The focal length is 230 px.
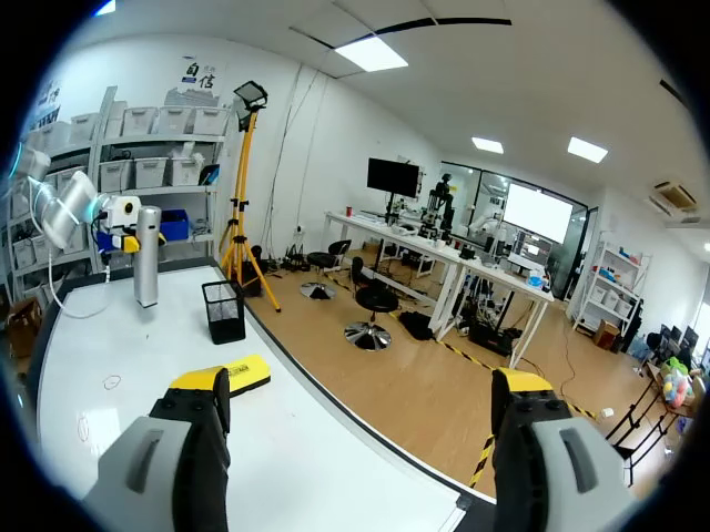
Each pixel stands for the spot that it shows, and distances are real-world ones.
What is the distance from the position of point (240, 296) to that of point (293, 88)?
292.5 cm

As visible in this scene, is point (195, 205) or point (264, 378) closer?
point (264, 378)

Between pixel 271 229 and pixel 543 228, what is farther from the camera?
pixel 271 229

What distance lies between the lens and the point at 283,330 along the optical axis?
5.478 ft

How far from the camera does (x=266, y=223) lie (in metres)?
2.623

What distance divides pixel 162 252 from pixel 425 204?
17.007 ft

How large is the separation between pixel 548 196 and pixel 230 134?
2973 millimetres

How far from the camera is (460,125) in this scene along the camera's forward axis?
3.211 meters

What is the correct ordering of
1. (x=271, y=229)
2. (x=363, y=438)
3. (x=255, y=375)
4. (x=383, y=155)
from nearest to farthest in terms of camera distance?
(x=363, y=438) < (x=255, y=375) < (x=271, y=229) < (x=383, y=155)

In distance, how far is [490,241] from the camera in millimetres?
2525

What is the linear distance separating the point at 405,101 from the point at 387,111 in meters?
0.518

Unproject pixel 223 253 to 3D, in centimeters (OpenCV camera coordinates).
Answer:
(-145.0, -19.0, 217.2)

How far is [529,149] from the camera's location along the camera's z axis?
282.0 centimetres

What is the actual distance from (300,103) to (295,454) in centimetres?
316.6

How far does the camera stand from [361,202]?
370.1 cm

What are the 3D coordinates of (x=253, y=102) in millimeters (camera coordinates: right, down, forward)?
(-841, -1326, 1340)

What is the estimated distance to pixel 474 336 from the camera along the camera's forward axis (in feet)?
6.522

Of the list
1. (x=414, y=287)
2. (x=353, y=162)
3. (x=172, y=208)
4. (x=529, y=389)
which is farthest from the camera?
(x=353, y=162)

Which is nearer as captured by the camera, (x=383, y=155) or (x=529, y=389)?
(x=529, y=389)

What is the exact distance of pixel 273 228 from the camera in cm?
271.9

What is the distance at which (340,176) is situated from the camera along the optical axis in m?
3.211

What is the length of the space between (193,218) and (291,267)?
1.313 metres

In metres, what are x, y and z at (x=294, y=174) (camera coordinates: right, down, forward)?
(-0.823, -1.205, 2.662)
